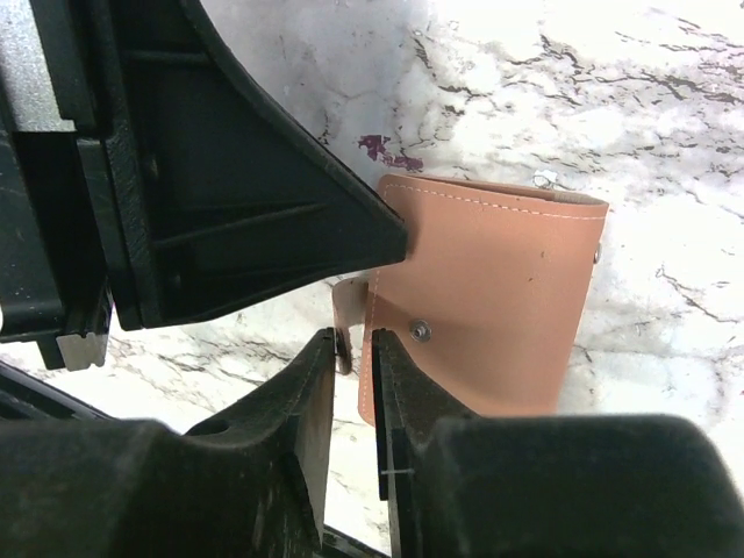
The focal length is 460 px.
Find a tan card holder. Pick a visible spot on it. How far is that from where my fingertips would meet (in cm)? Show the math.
Where the fingertips would meet: pixel (357, 342), depth ≈ 14.9 cm
Tan card holder: pixel (481, 302), depth ≈ 15.0 cm
Ahead = object depth - fingertip depth = 15.0 - 14.9 = 0.1 cm
Right of the fingertips ≈ 4.1 cm
Down from the fingertips ≈ -1.3 cm
Straight-line distance = √(ahead² + right² + down²) = √(0.1² + 4.1² + (-1.3)²) = 4.3 cm
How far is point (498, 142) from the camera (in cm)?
15.3
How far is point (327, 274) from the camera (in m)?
0.142
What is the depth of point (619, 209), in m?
0.148
